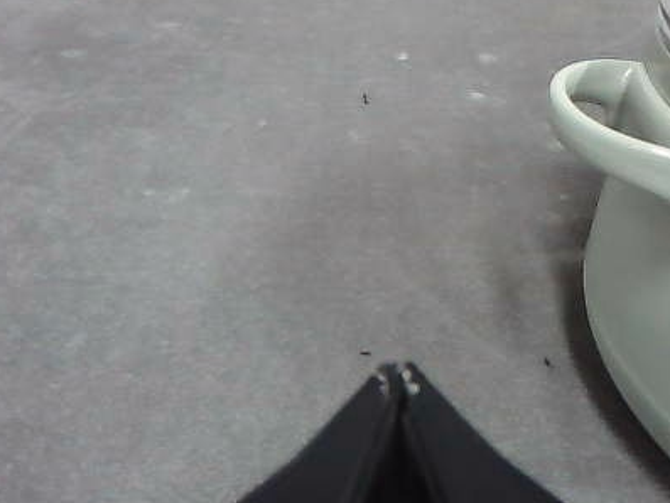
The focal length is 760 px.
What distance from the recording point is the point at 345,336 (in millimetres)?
316

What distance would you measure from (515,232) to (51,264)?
0.716 ft

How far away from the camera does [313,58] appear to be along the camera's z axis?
1.849 feet

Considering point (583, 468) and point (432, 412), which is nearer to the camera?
point (432, 412)

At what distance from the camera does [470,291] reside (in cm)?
34.0

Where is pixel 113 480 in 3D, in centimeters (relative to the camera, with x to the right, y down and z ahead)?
(-7.2, 7.5, 26.2)

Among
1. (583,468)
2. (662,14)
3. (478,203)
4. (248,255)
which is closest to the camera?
(662,14)

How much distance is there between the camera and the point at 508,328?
319 millimetres

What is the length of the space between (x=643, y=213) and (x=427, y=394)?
5.64 inches

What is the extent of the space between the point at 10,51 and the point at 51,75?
59 millimetres

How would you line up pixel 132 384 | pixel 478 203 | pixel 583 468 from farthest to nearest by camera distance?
pixel 478 203, pixel 132 384, pixel 583 468

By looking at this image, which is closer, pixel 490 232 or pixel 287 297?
pixel 287 297

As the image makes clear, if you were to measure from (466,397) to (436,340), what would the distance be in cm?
3.3

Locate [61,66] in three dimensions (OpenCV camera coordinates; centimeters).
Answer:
(-18.7, -12.8, 54.5)

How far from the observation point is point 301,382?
11.65 inches

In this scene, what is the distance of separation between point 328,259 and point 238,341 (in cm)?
6.7

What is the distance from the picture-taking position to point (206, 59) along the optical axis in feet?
1.83

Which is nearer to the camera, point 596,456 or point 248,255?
point 596,456

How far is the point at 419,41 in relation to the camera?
0.60m

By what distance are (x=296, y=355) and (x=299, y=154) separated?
16.6 centimetres

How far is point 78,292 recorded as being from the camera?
342 millimetres

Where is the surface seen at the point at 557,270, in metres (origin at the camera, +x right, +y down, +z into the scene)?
(0.104, 0.009, 0.352)

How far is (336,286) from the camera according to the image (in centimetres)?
34.4
